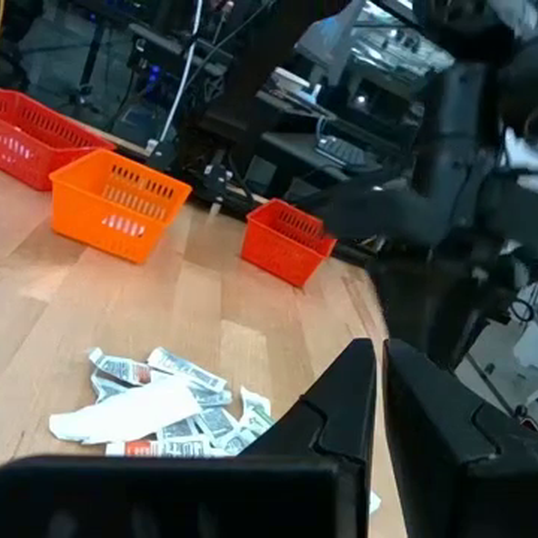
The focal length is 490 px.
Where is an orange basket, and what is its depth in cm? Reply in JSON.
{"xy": [145, 199], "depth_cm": 58.2}
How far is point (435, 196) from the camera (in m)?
0.280
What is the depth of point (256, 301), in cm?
54.5
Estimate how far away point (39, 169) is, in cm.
52.3
